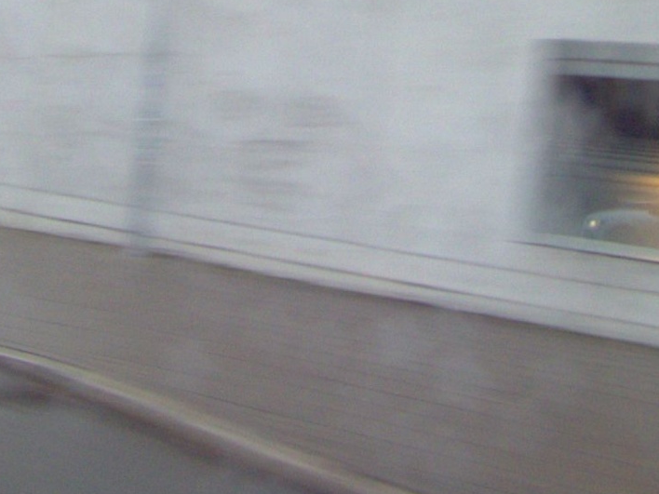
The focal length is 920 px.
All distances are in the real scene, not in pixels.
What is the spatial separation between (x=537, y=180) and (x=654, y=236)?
1244 mm

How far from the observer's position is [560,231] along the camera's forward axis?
31.0 feet

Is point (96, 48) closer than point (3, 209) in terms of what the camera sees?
Yes

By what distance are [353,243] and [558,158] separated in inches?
90.1

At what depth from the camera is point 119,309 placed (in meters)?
8.04

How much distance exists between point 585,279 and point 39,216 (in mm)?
6864

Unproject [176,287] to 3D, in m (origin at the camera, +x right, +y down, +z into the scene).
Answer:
(-1.57, 0.38, 9.40)

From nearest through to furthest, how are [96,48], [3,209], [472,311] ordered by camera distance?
[472,311]
[96,48]
[3,209]

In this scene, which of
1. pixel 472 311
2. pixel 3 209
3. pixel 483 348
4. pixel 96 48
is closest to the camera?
pixel 483 348

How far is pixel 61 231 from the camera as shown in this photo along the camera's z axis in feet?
38.1

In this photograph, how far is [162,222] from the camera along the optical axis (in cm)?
1094

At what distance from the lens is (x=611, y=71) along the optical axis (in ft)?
29.7

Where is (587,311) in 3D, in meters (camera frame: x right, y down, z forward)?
(2.44, 0.57, 8.81)

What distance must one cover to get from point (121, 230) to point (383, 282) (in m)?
3.50

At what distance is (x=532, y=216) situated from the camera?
915 cm

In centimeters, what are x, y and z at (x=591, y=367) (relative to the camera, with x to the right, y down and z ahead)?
(214, 94, 765)

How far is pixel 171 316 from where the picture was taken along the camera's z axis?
788 cm

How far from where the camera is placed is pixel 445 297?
9.42 meters

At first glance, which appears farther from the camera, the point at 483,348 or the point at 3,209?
the point at 3,209

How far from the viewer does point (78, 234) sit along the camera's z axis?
1151 centimetres

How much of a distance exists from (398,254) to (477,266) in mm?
858

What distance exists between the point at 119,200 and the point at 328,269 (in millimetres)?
2948
